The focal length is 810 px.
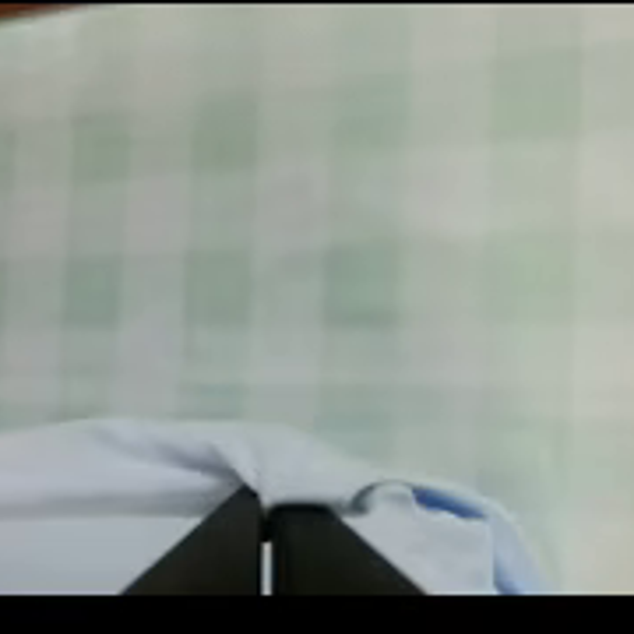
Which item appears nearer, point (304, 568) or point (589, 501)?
point (304, 568)

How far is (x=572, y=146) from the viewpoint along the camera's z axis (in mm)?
387

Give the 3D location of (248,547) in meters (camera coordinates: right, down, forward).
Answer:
(-0.013, 0.043, 0.149)

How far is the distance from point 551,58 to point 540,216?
7.5 cm

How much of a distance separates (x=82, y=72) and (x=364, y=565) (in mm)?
409

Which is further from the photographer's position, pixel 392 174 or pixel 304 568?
pixel 392 174

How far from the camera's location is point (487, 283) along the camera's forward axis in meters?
0.392

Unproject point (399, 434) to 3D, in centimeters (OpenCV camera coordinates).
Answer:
(4.0, 5.8, 39.5)

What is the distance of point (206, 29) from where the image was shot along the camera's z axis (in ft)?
1.477

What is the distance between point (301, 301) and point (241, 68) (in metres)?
0.133

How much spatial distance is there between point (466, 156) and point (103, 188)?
8.08 inches

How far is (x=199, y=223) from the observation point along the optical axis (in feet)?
1.451

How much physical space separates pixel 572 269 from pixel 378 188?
3.99 inches

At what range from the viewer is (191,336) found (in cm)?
43.7

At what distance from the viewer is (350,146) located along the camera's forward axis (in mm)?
420

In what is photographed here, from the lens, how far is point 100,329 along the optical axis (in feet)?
1.495

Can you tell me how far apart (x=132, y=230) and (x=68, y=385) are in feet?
0.318

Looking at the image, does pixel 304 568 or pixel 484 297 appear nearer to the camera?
pixel 304 568

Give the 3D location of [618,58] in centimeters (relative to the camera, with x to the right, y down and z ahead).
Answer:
(13.7, -11.8, 38.6)

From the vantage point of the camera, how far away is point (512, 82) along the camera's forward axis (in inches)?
15.67

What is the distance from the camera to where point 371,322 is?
407 mm
